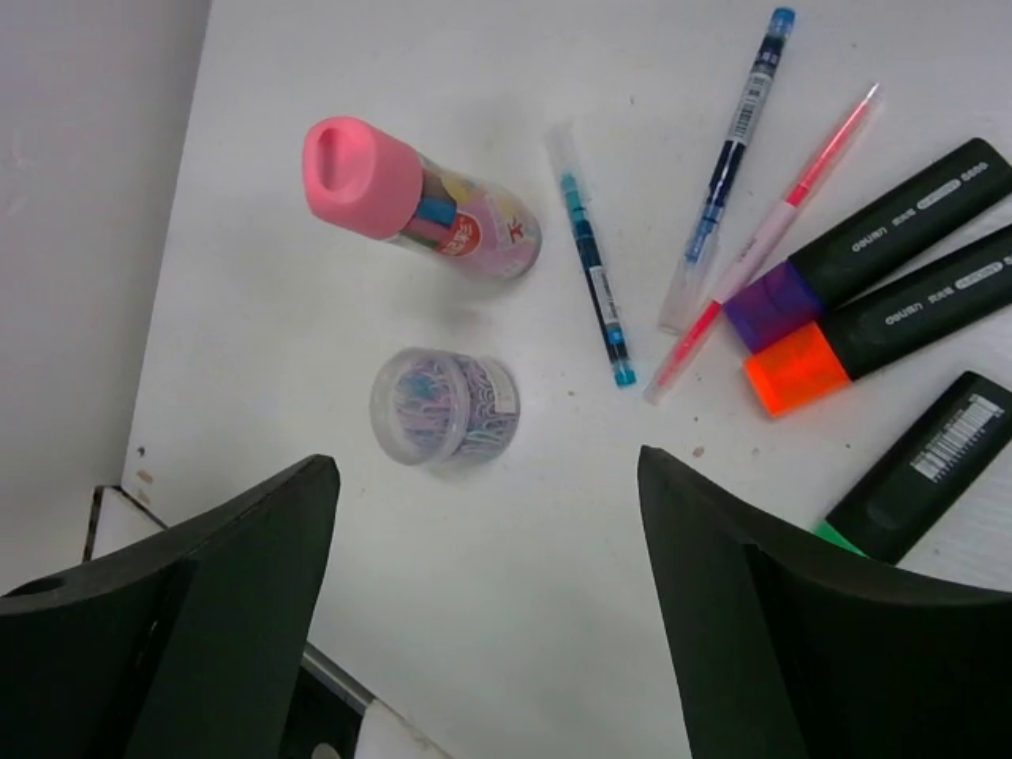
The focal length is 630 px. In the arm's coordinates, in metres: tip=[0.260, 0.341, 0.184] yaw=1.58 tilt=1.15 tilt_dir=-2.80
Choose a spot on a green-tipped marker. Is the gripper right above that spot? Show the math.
Green-tipped marker: at (916, 467)
Spot straight below the gripper: (710, 472)
Gap right in the image: about 0.077 m
Gap up in the image: about 0.000 m
Image right, in the arm's axes = (cos(yaw), sin(yaw)) = (cos(1.58), sin(1.58)) = (-0.009, 1.000)
Image up, in the arm's axes = (-sin(yaw), cos(yaw)) = (-1.000, -0.009)
Move = gap right * image right + gap up * image up = 0.077 * (-0.009, 1.000) + 0.000 * (-1.000, -0.009) = (-0.001, 0.077) m
New position = tip + move = (0.260, 0.341) + (-0.001, 0.077) = (0.259, 0.418) m
Length of the move = sqrt((-0.001)^2 + 0.077^2) = 0.077 m
Lined up (within 0.02 m)? 0.077 >= 0.02, so no
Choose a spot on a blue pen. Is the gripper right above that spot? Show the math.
Blue pen: at (732, 158)
Spot straight below the gripper: (710, 472)
Gap right in the image: about 0.023 m
Gap up in the image: about 0.134 m
Image right, in the arm's axes = (cos(yaw), sin(yaw)) = (cos(1.58), sin(1.58)) = (-0.009, 1.000)
Image up, in the arm's axes = (-sin(yaw), cos(yaw)) = (-1.000, -0.009)
Move = gap right * image right + gap up * image up = 0.023 * (-0.009, 1.000) + 0.134 * (-1.000, -0.009) = (-0.134, 0.022) m
New position = tip + move = (0.260, 0.341) + (-0.134, 0.022) = (0.126, 0.363) m
Length of the move = sqrt((-0.134)^2 + 0.022^2) = 0.136 m
Lined up (within 0.02 m)? 0.136 >= 0.02, so no
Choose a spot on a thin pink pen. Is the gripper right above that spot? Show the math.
Thin pink pen: at (767, 230)
Spot straight below the gripper: (710, 472)
Gap right in the image: about 0.034 m
Gap up in the image: about 0.101 m
Image right, in the arm's axes = (cos(yaw), sin(yaw)) = (cos(1.58), sin(1.58)) = (-0.009, 1.000)
Image up, in the arm's axes = (-sin(yaw), cos(yaw)) = (-1.000, -0.009)
Move = gap right * image right + gap up * image up = 0.034 * (-0.009, 1.000) + 0.101 * (-1.000, -0.009) = (-0.101, 0.033) m
New position = tip + move = (0.260, 0.341) + (-0.101, 0.033) = (0.159, 0.374) m
Length of the move = sqrt((-0.101)^2 + 0.033^2) = 0.106 m
Lined up (within 0.02 m)? 0.106 >= 0.02, so no
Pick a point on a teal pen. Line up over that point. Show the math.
Teal pen: at (593, 277)
Spot straight below the gripper: (710, 472)
Gap right in the image: about -0.047 m
Gap up in the image: about 0.095 m
Image right, in the arm's axes = (cos(yaw), sin(yaw)) = (cos(1.58), sin(1.58)) = (-0.009, 1.000)
Image up, in the arm's axes = (-sin(yaw), cos(yaw)) = (-1.000, -0.009)
Move = gap right * image right + gap up * image up = -0.047 * (-0.009, 1.000) + 0.095 * (-1.000, -0.009) = (-0.095, -0.048) m
New position = tip + move = (0.260, 0.341) + (-0.095, -0.048) = (0.165, 0.293) m
Length of the move = sqrt((-0.095)^2 + (-0.048)^2) = 0.106 m
Lined up to begin with (within 0.02 m)? 0.106 >= 0.02, so no
